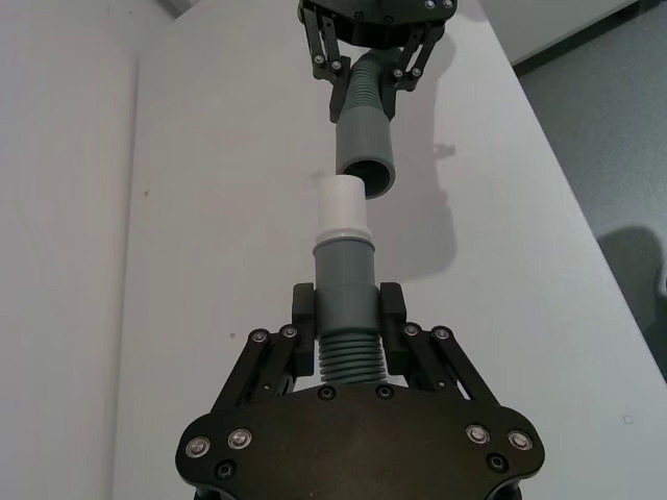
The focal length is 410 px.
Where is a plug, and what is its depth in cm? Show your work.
Location: (343, 206)
Edge pixels: (314, 282), (374, 277)
Apparent size = sqrt((374 - 314)^2 + (282 - 277)^2) = 60 px
True size ≈ 2.5 cm
Distance = focal length * true size / apparent size = 410 * 2.5 / 60 = 17.1 cm
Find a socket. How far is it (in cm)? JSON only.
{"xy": [367, 156], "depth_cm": 18.9}
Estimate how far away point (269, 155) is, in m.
0.418
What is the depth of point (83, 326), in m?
0.398
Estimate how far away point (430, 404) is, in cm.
11.6
